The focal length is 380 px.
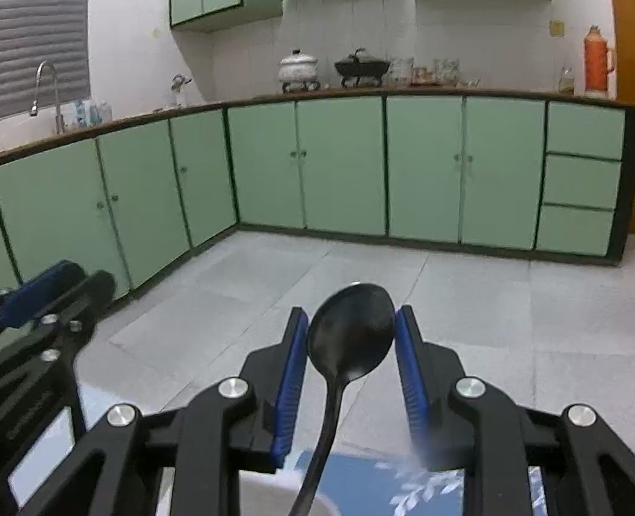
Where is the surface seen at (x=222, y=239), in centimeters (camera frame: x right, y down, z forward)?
(-56.9, -10.3, 217.8)

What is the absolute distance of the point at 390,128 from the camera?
1620 millimetres

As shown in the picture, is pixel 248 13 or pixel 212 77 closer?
pixel 248 13

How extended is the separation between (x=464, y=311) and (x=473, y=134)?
2.506ft

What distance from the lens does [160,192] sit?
167.1cm

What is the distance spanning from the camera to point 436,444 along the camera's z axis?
6.4cm

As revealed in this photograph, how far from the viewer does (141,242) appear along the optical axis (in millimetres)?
1589

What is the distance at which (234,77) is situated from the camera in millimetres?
2454

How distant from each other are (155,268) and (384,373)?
3.929 feet

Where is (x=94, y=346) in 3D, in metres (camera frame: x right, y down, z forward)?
(-0.889, 0.365, 1.263)

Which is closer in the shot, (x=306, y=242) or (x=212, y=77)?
(x=306, y=242)

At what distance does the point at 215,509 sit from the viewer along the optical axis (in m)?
0.048

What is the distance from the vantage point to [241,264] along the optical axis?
185.2 cm

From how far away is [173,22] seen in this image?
2.010 meters

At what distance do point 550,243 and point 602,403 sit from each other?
914 mm

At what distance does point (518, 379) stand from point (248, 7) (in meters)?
2.284

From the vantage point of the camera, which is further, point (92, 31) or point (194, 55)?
point (194, 55)
